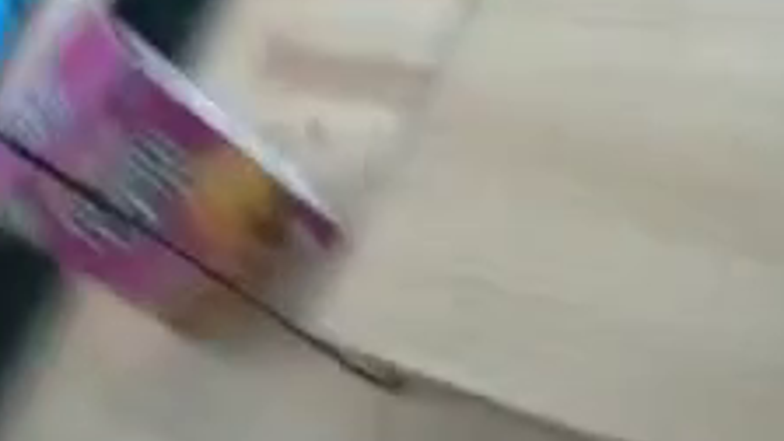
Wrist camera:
### How big is the pink Raisin Bran cereal box at (201, 225) along its longest side? Round it.
~11 centimetres

### How far is the pink Raisin Bran cereal box at (201, 225) from where the picture was taken? Round it.
~41 centimetres

### Is the pink Raisin Bran cereal box at (201, 225) small enough across to fit a 14 centimetres opening? (Y/N)
Y

